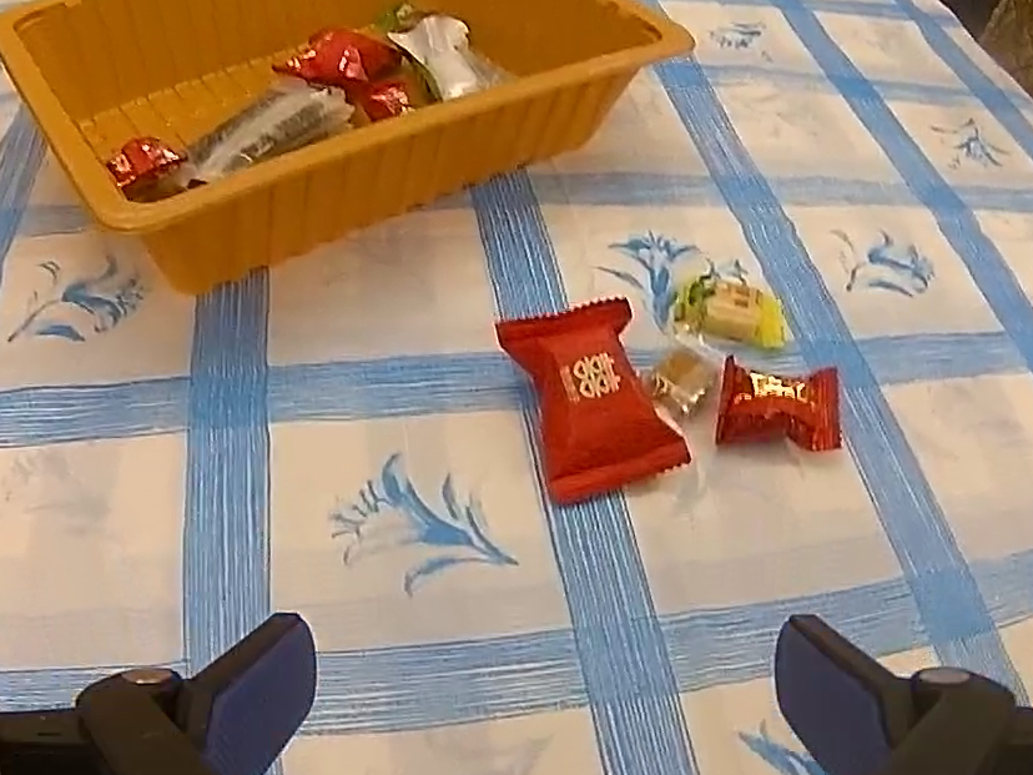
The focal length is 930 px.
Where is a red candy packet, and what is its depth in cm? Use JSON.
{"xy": [608, 438], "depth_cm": 30.8}
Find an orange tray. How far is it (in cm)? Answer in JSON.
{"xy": [157, 49], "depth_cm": 42.2}
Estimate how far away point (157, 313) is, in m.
0.339
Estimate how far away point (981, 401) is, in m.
0.366
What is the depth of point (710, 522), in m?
0.310
